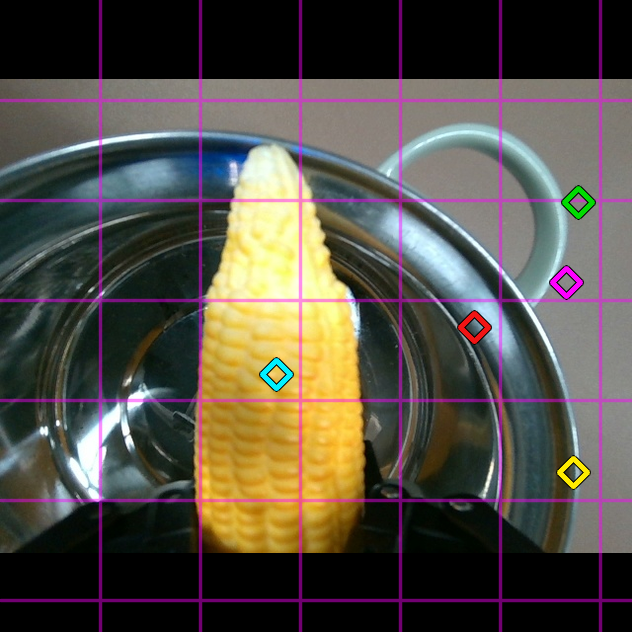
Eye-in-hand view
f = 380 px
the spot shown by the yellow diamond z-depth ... 12.7 cm
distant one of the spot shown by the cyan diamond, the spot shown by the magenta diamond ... the spot shown by the magenta diamond
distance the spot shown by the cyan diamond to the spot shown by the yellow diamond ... 10.7 cm
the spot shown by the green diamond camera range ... 24.7 cm
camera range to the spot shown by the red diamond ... 12.3 cm
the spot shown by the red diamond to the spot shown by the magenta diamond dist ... 18.0 cm
